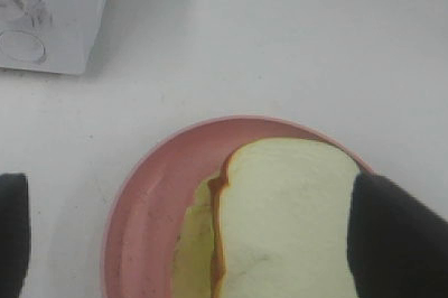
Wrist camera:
- the pink plate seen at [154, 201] side-to-side offset from the fingertips: 2 centimetres to the left.
- tool tip to the pink plate along axis: 24 centimetres.
